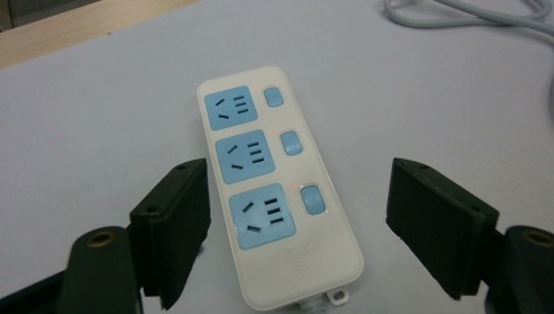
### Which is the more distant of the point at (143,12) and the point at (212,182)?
The point at (143,12)

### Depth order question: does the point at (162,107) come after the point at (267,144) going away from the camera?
Yes

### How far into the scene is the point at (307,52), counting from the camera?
About 27.5 centimetres

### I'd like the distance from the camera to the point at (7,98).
About 25.5 centimetres

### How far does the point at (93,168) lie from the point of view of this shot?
About 22.1 centimetres

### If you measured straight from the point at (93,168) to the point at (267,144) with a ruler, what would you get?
About 14.1 centimetres

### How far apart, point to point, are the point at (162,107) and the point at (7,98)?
About 14.6 centimetres

